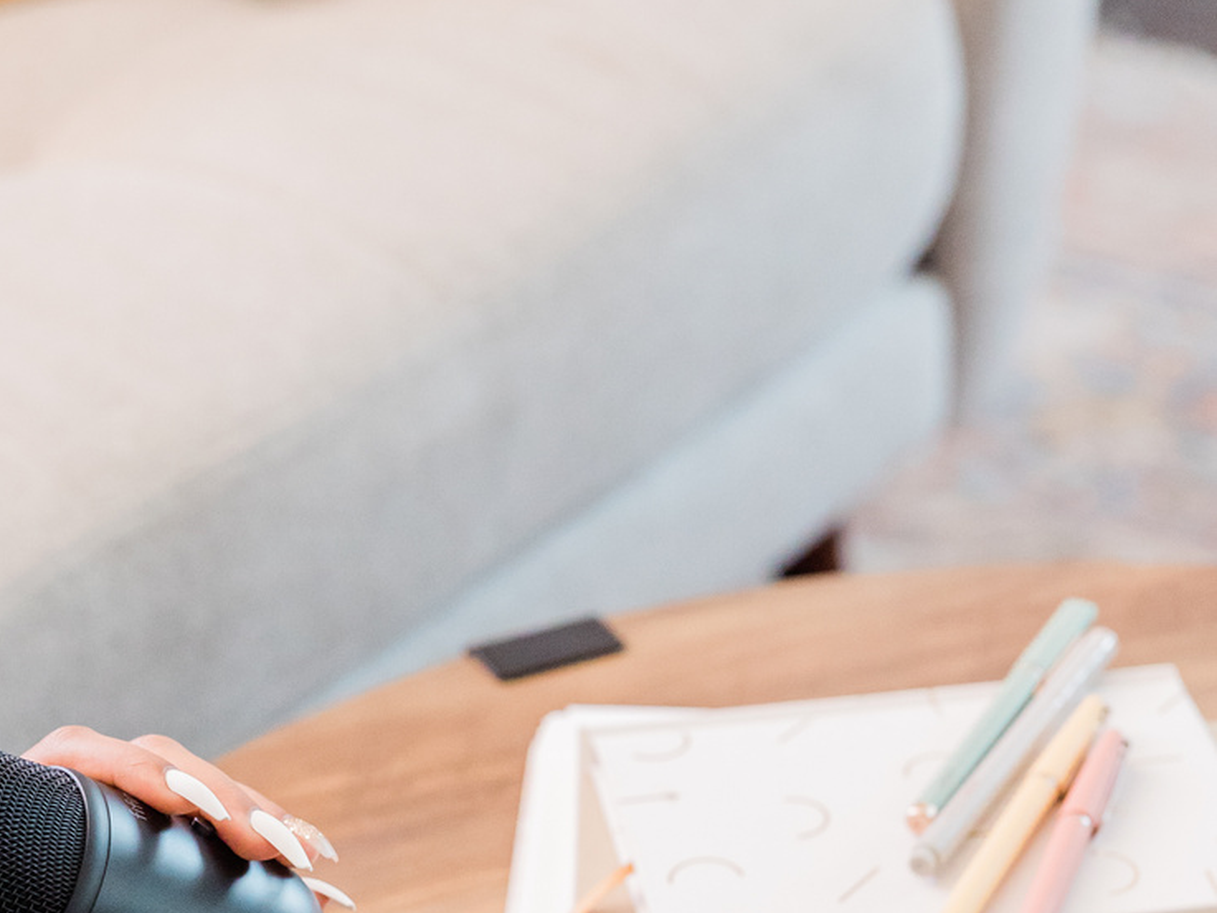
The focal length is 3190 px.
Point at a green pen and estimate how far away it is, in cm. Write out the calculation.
Location: (1003, 707)
Edge pixels: (910, 827), (1087, 598)
Span in pixels = sqrt((1087 - 910)**2 + (827 - 598)**2) = 289 px
Real span ~ 10.2 cm
Depth = focal length * real span / span in pixels = 3190 * 10.2 / 289 = 112.6 cm
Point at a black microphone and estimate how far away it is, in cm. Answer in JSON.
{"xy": [73, 887], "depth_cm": 92.3}
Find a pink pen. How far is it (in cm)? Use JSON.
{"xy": [1055, 874], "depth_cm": 104.3}
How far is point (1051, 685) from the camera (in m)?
1.13
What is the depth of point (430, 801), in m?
1.21
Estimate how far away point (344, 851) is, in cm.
118.1
